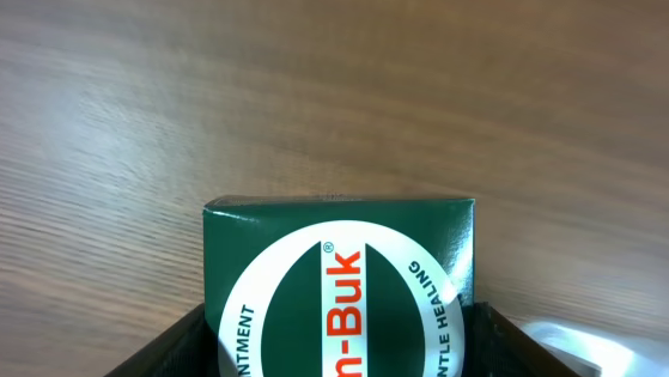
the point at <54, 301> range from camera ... 7.2 inches
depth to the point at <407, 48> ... 8.7 inches
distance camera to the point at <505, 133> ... 8.6 inches
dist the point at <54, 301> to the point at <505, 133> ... 9.6 inches
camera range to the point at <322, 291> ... 3.3 inches
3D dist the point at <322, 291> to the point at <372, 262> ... 0.5 inches
